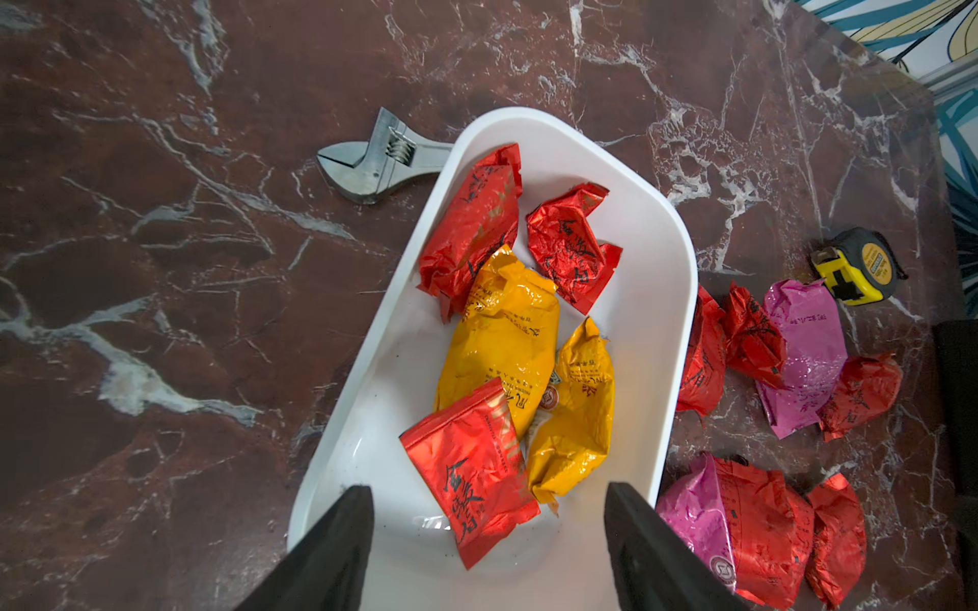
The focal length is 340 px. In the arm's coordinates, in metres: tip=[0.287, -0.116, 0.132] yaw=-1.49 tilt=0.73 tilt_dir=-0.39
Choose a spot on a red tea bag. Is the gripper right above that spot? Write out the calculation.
Red tea bag: pixel (463, 446)
Spot straight below the gripper: (429, 444)
Gap right in the picture ~ 0.019 m
Gap up in the picture ~ -0.003 m
Picture right, in the arm's axes = (cos(yaw), sin(yaw)) = (cos(-1.49), sin(-1.49)) = (0.081, -0.997)
Picture up, in the arm's axes = (-sin(yaw), cos(yaw)) = (0.997, 0.081)
Move = gap right * picture right + gap up * picture up = 0.019 * (0.081, -0.997) + (-0.003) * (0.997, 0.081) = (-0.001, -0.019) m
New position = tip + move = (0.287, -0.116) + (-0.001, -0.019) = (0.286, -0.135) m
Distance to move = sqrt((-0.001)**2 + (-0.019)**2) = 0.019 m
Lined up (within 0.02 m)? 0.019 < 0.02, so yes
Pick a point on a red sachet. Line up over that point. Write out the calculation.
Red sachet: pixel (480, 221)
Spot straight below the gripper: (429, 444)
Gap right in the picture ~ 0.020 m
Gap up in the picture ~ 0.103 m
Picture right, in the arm's axes = (cos(yaw), sin(yaw)) = (cos(-1.49), sin(-1.49)) = (0.081, -0.997)
Picture up, in the arm's axes = (-sin(yaw), cos(yaw)) = (0.997, 0.081)
Move = gap right * picture right + gap up * picture up = 0.020 * (0.081, -0.997) + 0.103 * (0.997, 0.081) = (0.104, -0.012) m
New position = tip + move = (0.287, -0.116) + (0.104, -0.012) = (0.391, -0.128) m
Distance to move = sqrt(0.104**2 + (-0.012)**2) = 0.105 m
Lined up already (within 0.02 m)? 0.105 >= 0.02, so no
